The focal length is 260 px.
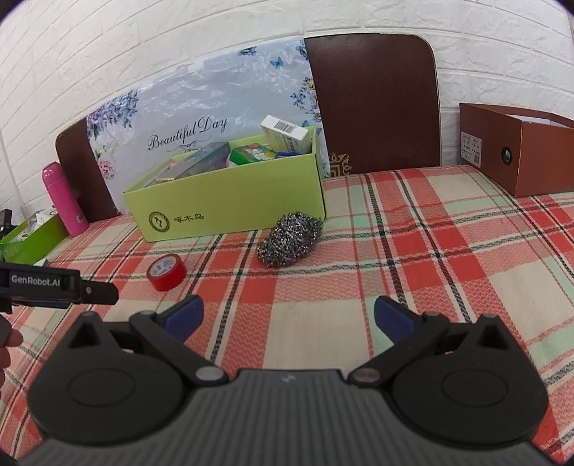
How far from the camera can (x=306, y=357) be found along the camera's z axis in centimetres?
18.1

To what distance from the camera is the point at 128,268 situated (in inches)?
12.88

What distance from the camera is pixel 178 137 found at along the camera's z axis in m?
0.444

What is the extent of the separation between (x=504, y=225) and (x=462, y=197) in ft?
0.254

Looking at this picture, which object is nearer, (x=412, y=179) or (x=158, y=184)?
(x=158, y=184)

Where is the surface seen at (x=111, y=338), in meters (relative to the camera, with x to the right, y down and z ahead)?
(-0.053, 0.032, 0.063)

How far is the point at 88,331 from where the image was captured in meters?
0.067

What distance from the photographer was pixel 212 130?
433mm

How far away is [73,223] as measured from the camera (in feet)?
1.675

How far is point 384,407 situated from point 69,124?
760 millimetres

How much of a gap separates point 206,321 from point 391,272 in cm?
17.8

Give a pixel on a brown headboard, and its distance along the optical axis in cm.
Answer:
[372,104], 38.6 cm

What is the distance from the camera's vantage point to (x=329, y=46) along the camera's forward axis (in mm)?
346

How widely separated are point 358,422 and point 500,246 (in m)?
0.281

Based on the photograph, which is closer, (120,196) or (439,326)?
(439,326)

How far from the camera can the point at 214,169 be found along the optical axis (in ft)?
1.309

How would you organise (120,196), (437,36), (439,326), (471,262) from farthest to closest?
(120,196) → (437,36) → (471,262) → (439,326)

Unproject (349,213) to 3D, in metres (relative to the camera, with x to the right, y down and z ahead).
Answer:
(0.080, -0.024, 0.336)

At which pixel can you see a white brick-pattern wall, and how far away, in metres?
[144,47], 0.370 metres
